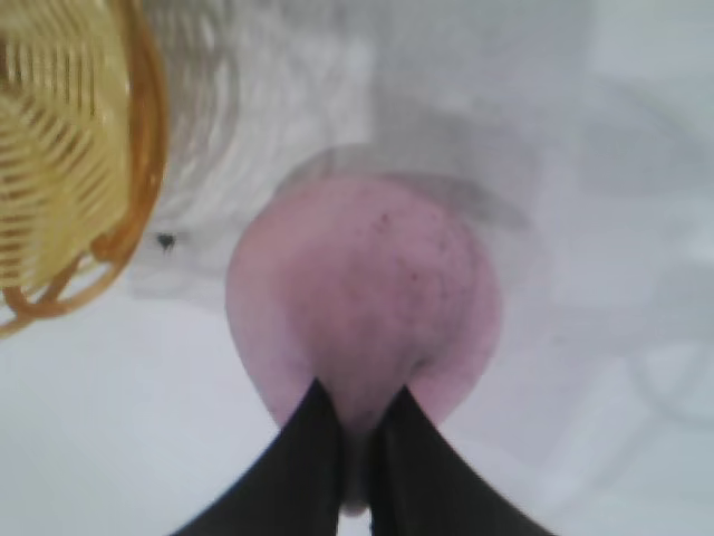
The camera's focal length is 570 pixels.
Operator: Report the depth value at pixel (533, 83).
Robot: 11.9 cm
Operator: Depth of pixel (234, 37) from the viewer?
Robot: 12.3 cm
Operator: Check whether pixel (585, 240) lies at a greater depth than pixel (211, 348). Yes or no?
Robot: no
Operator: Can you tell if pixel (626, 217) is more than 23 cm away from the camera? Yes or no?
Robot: no
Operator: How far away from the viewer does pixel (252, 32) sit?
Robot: 12.3 cm
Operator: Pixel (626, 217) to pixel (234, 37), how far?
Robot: 9.5 cm
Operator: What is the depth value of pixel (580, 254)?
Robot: 13.4 cm
